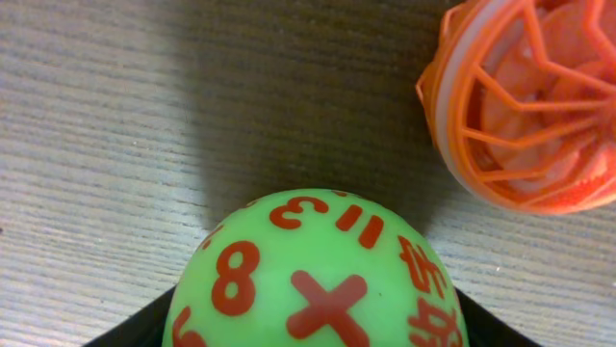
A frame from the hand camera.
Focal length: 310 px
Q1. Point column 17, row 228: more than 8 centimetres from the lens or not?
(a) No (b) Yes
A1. b

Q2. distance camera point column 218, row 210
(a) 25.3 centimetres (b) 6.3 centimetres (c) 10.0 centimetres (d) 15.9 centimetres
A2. c

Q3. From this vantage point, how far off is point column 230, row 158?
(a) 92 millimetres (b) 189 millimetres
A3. a

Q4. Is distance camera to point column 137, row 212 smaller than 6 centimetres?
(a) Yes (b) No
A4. b

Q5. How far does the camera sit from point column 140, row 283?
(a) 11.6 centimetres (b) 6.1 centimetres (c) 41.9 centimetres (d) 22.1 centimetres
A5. a

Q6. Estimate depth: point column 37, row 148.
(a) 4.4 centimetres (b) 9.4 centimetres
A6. b

